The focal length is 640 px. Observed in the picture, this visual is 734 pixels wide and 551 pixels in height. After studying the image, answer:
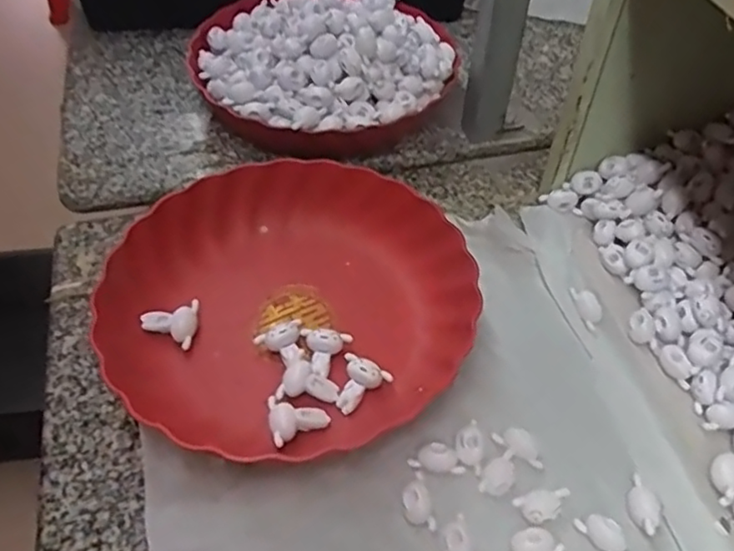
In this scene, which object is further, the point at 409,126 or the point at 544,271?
the point at 409,126

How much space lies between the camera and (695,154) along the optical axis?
489 mm

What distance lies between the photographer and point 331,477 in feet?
1.24

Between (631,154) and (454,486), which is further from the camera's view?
(631,154)

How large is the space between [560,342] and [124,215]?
1.198 ft

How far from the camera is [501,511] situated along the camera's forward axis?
0.36 meters

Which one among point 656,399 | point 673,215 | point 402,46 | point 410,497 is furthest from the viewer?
point 402,46

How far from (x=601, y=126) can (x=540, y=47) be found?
275mm

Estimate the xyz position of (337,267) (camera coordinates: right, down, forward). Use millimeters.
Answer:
(-23, -6, 503)

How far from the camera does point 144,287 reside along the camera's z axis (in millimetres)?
451

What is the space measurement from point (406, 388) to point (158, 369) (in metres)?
0.17

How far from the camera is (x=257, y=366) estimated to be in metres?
0.44

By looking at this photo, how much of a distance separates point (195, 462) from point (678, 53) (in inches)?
16.85

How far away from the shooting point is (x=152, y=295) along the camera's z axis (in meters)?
0.45

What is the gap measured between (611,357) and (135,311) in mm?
331

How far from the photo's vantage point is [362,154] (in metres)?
0.57

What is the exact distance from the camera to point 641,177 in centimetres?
48.3

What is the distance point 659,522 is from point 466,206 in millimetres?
289

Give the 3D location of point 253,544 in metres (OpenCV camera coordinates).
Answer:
(-0.062, 0.147, 0.351)

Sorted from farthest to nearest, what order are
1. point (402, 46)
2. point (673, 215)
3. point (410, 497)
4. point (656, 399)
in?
point (402, 46) → point (673, 215) → point (656, 399) → point (410, 497)

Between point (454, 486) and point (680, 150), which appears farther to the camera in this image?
point (680, 150)

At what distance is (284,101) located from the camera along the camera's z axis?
534mm

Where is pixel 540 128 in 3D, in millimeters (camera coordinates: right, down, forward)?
(169, -143, 613)
